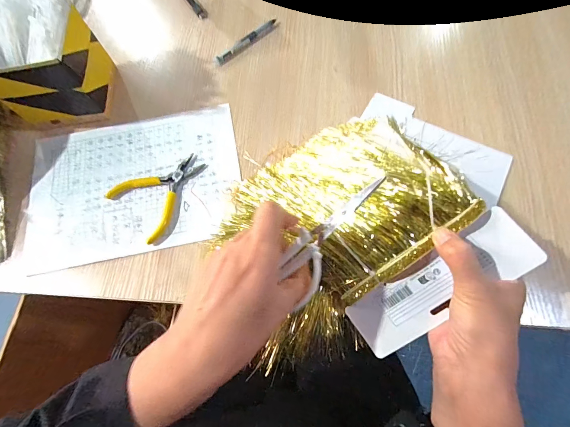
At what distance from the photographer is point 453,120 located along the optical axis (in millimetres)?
389

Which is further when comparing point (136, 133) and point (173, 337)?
point (136, 133)

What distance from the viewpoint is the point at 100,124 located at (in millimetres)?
408

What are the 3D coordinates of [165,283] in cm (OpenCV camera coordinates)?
(-12.9, 7.6, 32.8)

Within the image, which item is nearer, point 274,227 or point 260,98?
point 274,227

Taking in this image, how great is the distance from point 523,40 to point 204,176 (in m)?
0.486

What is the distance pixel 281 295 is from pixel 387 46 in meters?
0.399

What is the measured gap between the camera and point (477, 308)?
227 mm

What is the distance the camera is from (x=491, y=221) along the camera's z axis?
257mm

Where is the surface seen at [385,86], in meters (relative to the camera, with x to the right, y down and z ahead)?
(0.135, -0.171, 0.412)

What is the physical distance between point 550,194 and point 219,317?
384 mm

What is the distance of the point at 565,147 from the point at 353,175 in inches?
10.98

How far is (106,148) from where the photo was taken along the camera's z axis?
15.52 inches

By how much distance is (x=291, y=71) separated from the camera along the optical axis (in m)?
0.431

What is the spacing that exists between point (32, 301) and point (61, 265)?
1.413ft

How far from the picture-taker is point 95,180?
0.376 meters

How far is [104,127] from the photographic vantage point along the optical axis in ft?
1.338

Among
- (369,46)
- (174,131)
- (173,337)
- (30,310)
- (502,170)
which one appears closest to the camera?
(173,337)

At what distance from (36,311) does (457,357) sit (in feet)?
2.565

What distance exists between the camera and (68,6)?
1.182 ft

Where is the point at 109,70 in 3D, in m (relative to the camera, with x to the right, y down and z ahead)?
(-0.245, -0.199, 0.425)

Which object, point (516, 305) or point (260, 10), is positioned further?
point (260, 10)

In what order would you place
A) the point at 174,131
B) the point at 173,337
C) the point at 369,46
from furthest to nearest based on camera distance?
the point at 369,46
the point at 174,131
the point at 173,337
